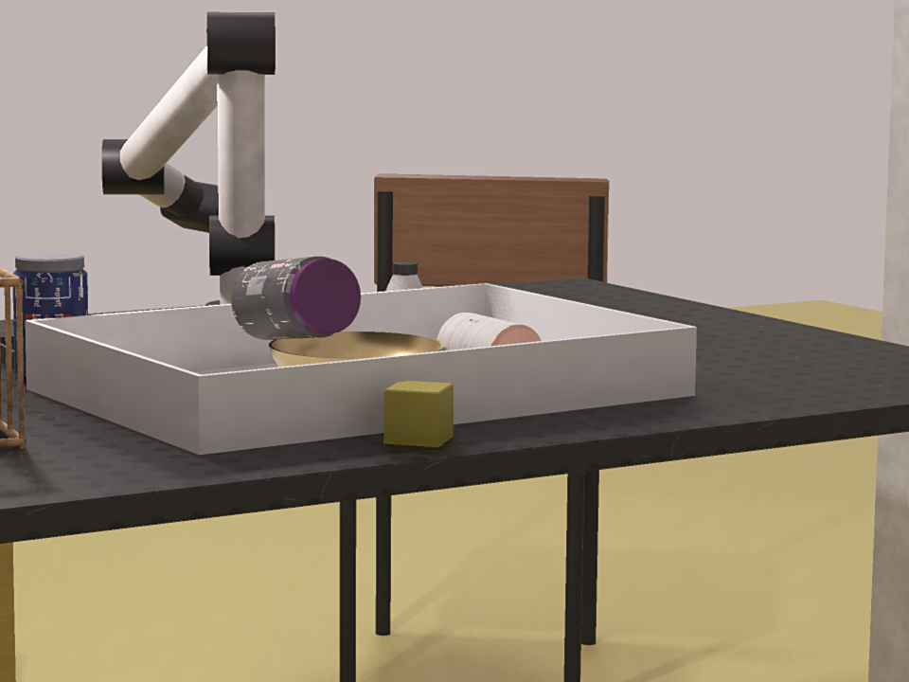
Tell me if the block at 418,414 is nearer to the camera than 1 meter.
No.
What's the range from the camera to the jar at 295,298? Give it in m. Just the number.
2.43
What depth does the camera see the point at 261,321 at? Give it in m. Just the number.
2.51
